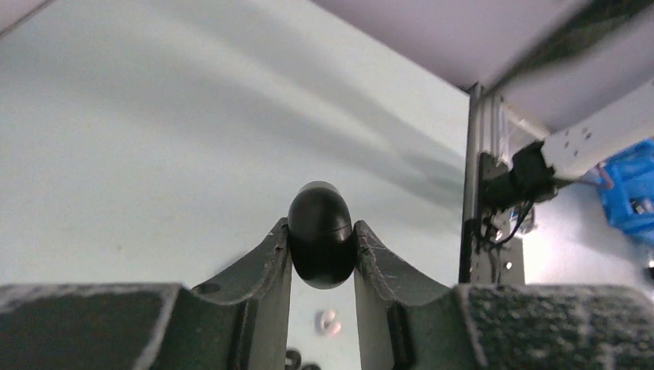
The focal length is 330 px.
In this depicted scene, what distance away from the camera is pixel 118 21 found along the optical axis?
1.581ft

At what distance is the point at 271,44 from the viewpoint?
58.1 cm

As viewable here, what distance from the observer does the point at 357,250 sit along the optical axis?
11.9 centimetres

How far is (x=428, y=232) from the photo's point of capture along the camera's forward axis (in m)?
0.545

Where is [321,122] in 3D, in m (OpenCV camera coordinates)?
(-0.014, -0.105, 0.552)

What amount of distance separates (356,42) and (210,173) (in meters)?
0.426

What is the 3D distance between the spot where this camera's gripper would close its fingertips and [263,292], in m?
0.078

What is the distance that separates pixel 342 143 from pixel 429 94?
0.280 metres

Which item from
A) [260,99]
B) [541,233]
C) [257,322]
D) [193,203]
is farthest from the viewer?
[541,233]

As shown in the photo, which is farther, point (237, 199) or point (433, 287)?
point (237, 199)

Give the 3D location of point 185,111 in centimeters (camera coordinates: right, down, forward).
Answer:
(-20.1, -10.4, 46.2)

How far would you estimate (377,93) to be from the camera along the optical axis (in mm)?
639

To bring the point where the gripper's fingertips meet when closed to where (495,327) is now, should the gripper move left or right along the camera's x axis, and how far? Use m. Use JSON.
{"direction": "right", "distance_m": 0.017}

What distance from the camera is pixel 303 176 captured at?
1.619ft

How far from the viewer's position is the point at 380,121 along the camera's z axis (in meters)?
0.611

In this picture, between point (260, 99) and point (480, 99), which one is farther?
point (480, 99)

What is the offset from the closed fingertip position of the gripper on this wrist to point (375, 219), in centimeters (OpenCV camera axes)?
(7.2, 3.3, 36.4)

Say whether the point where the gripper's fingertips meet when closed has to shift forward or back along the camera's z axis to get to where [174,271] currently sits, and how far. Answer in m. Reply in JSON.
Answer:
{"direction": "forward", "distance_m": 0.223}

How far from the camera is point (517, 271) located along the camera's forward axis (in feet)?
1.895

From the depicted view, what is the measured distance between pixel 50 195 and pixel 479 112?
30.51 inches

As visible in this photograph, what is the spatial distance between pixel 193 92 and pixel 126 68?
91mm

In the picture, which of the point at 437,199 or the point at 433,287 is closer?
the point at 433,287

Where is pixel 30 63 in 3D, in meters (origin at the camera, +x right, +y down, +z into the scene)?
(-0.370, -0.151, 0.407)

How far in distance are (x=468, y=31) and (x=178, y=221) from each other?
2.215ft

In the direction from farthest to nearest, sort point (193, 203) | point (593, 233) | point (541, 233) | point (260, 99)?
point (593, 233) → point (541, 233) → point (260, 99) → point (193, 203)

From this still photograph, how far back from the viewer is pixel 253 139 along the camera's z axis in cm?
48.5

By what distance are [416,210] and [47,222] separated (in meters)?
0.489
